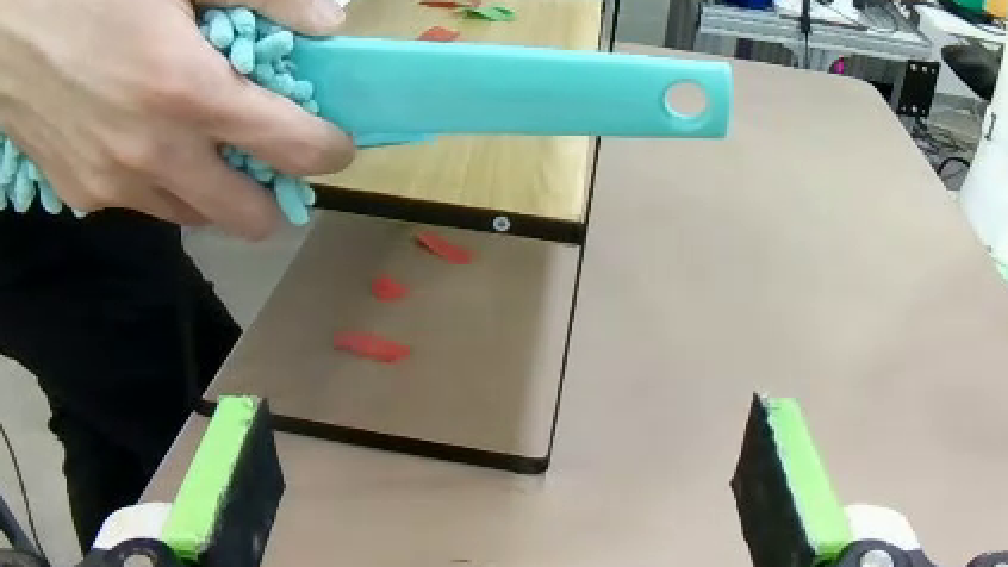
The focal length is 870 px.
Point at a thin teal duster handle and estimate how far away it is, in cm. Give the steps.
Pixel: (394, 89)
Edge pixels: (314, 85), (730, 107)
Apparent size = √((730 − 314)² + (107 − 85)²) = 417 px
True size ≈ 12.8 cm
Depth = focal length × true size ÷ apparent size = 870 × 12.8 ÷ 417 = 26.7 cm
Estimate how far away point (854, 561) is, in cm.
9.4
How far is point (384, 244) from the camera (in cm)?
65.7
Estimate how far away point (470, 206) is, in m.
0.39
